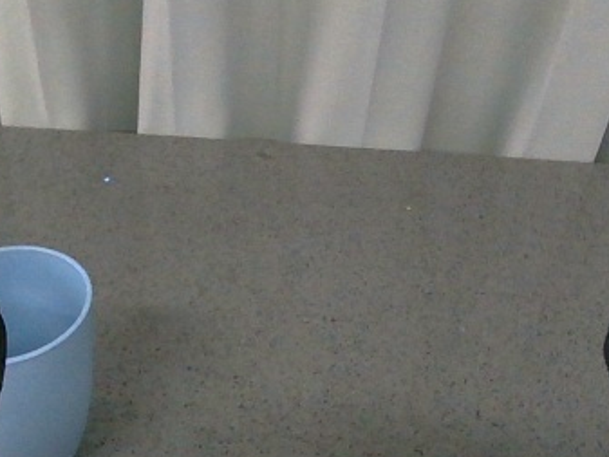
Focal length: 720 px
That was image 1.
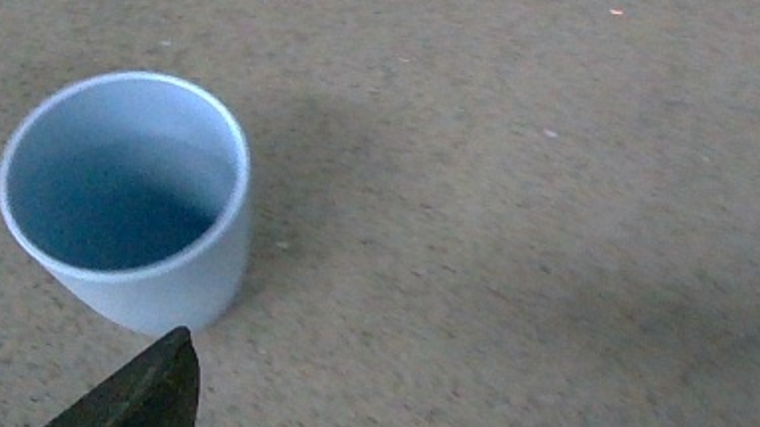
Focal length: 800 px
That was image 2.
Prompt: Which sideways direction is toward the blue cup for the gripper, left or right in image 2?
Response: left

